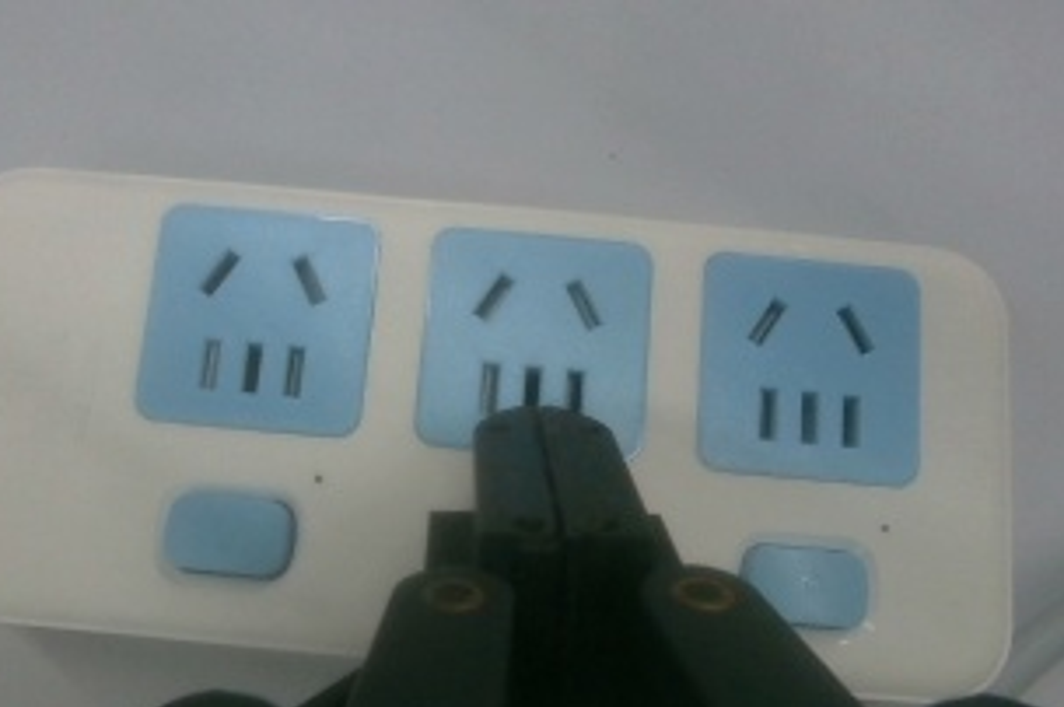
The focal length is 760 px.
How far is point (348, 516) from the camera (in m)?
0.107
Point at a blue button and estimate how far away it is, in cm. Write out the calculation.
Pixel: (229, 530)
Edge pixels: (165, 527), (291, 539)
Apparent size = √((291 - 165)² + (539 - 527)²) = 127 px
Actual size ≈ 1.7 cm
Depth = focal length · actual size / apparent size = 760 · 1.7 / 127 = 10.2 cm
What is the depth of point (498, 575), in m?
0.075
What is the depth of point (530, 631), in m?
0.076
